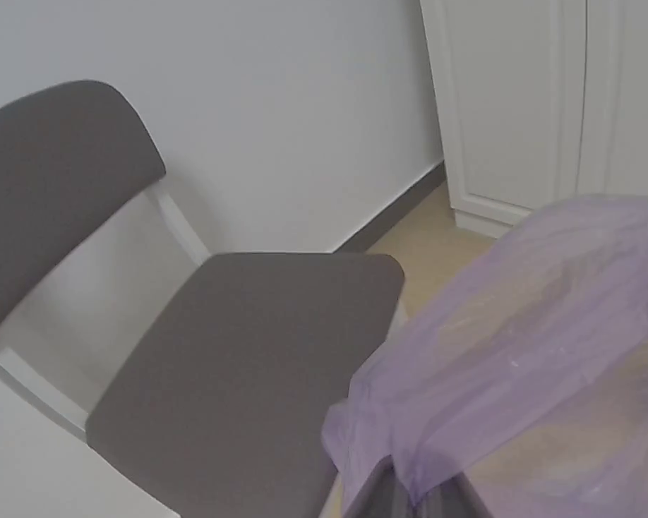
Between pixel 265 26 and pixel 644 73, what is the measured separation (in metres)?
0.81

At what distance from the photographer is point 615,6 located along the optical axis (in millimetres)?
440

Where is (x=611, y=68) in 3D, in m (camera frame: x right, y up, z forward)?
(0.535, 0.385, 0.514)

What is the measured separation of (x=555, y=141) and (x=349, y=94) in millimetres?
569

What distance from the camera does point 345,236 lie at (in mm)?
1159

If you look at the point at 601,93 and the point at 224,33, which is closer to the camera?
the point at 601,93

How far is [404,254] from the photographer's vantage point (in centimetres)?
115.6

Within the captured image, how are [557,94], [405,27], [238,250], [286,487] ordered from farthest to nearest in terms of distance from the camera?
[405,27], [238,250], [557,94], [286,487]

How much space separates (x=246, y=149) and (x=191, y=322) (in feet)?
1.57

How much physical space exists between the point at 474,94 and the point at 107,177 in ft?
2.62

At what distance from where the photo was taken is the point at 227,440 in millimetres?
362

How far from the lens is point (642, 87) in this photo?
1.594ft

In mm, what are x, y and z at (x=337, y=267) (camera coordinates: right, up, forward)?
(19, -12, 515)

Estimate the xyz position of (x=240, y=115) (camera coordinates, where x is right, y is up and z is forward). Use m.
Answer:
(-0.199, 0.325, 0.818)

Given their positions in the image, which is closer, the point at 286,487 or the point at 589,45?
the point at 286,487

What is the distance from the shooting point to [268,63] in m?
0.81

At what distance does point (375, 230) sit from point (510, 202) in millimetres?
463

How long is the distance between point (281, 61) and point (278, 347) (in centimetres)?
70.1

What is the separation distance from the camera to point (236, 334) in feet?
1.56

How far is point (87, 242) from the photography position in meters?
0.69

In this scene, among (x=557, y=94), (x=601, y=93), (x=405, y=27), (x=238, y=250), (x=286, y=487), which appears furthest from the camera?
(x=405, y=27)

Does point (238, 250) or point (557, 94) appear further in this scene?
point (238, 250)

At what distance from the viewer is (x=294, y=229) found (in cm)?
102.1
